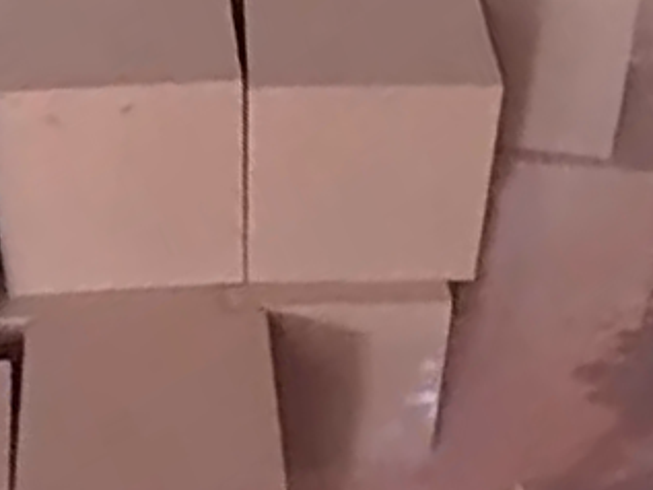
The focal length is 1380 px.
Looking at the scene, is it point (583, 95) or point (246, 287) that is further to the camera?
point (583, 95)

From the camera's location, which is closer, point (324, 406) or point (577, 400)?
point (324, 406)

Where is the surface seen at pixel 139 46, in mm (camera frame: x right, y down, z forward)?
(-86, -91, 637)

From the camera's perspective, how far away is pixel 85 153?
1.941ft

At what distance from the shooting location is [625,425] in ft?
2.430

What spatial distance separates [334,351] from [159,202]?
111mm

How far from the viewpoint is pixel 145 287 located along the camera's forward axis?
630 mm

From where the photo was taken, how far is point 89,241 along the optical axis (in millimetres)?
616

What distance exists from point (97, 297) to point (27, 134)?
0.288 ft

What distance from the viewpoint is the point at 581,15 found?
2.266 ft

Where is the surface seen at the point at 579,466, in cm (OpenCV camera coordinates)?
(13.2, 11.5, 71.7)

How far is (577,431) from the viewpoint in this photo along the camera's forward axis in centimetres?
73.2

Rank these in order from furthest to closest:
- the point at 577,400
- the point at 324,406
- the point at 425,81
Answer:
the point at 577,400, the point at 324,406, the point at 425,81

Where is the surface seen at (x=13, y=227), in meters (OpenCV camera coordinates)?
(-0.138, -0.008, 0.609)

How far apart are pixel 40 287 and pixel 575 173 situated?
290 mm

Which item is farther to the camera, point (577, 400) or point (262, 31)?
point (577, 400)

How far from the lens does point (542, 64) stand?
2.311 feet

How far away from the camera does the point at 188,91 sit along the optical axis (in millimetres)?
588

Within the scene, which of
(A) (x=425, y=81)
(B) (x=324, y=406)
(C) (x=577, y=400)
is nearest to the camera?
(A) (x=425, y=81)

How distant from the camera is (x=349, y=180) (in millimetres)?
623

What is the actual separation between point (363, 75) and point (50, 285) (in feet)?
0.553

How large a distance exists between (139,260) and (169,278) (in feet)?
0.057
